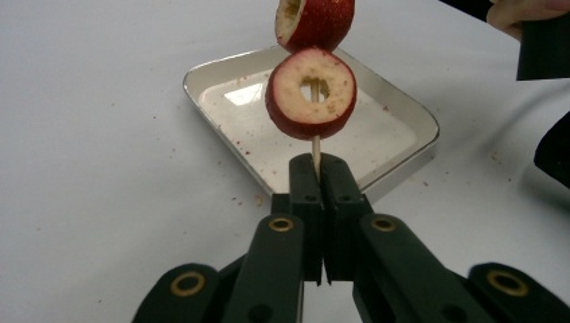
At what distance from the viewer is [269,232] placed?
6.8 centimetres

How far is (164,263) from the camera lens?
0.140 metres

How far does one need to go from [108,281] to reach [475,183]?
0.762ft

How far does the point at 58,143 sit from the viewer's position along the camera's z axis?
0.178 metres

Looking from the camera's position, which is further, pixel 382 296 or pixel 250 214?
pixel 250 214

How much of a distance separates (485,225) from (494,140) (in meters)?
0.097

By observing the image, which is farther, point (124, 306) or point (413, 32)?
point (413, 32)

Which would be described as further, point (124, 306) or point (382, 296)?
point (124, 306)

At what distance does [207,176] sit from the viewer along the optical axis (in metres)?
0.177

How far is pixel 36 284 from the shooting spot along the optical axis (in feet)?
0.414

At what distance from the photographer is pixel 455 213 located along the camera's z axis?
187mm

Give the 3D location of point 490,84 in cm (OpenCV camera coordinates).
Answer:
(21.9, -8.3, 31.0)

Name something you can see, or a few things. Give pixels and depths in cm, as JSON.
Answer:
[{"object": "thin skewer", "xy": [316, 150], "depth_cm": 9.7}]

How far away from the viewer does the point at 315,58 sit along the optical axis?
90mm

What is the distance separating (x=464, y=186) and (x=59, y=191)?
25.2 centimetres

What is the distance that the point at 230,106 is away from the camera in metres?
0.218

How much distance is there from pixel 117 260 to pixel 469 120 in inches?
11.25

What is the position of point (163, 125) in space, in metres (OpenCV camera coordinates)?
(-0.084, -0.025, 0.200)
